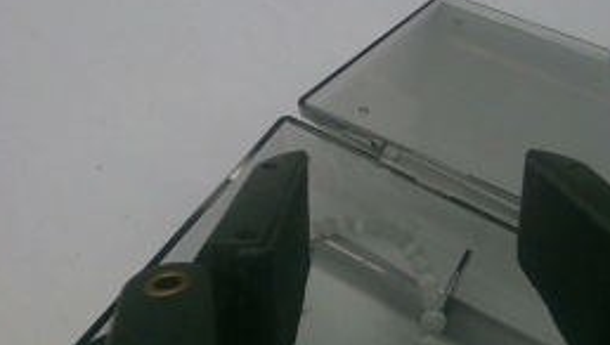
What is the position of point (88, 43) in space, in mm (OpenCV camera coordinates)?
(-96, -58, 239)

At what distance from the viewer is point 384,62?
0.713ft

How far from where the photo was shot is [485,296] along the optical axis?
6.20 inches

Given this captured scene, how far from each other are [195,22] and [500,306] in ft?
0.588

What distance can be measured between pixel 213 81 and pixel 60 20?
88mm

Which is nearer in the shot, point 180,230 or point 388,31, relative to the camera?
point 180,230

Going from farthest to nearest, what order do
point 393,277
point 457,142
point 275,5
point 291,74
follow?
point 275,5 > point 291,74 > point 457,142 > point 393,277

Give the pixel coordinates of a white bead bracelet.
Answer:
(424, 315)

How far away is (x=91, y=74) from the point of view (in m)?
0.228

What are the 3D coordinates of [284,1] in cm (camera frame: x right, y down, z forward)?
(-0.9, -8.2, 24.6)

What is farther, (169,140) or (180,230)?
(169,140)

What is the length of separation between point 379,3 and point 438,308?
149 millimetres

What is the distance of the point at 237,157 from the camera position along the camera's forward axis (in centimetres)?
19.6

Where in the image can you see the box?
[237,185]

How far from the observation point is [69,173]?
19.9 centimetres

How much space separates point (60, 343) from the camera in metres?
0.163

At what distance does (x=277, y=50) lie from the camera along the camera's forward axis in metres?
0.227

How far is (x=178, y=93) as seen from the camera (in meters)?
0.217

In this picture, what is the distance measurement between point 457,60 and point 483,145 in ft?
0.152
